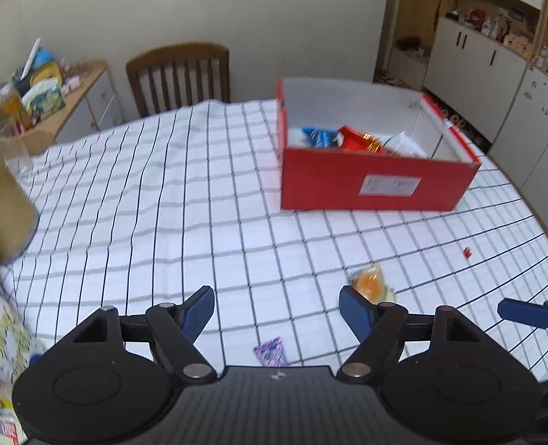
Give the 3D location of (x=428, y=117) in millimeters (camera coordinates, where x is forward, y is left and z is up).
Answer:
(406, -278, 192)

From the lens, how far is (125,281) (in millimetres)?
293

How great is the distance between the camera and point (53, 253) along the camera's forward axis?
1.018 ft

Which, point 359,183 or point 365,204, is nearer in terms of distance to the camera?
point 359,183

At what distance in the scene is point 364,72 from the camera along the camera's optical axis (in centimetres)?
119.8

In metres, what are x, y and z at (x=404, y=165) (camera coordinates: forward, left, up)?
(0.289, -0.155, 0.068)

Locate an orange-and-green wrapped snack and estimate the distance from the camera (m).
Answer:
[369, 283], 0.262 m

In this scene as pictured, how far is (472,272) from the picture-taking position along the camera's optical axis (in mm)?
301

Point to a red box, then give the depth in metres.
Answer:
[374, 182], 0.317 metres

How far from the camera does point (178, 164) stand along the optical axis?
42.7 centimetres

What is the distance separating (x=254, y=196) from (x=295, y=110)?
19.0cm

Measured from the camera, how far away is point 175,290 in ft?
0.94

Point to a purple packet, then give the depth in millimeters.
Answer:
[271,350], 249 millimeters

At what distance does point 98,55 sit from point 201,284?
111.9cm

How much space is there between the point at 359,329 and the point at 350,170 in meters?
0.23

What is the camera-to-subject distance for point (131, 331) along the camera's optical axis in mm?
84

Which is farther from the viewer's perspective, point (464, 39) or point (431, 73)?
point (431, 73)

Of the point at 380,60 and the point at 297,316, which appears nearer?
the point at 297,316

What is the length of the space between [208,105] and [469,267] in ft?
1.83

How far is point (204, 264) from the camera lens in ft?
1.02
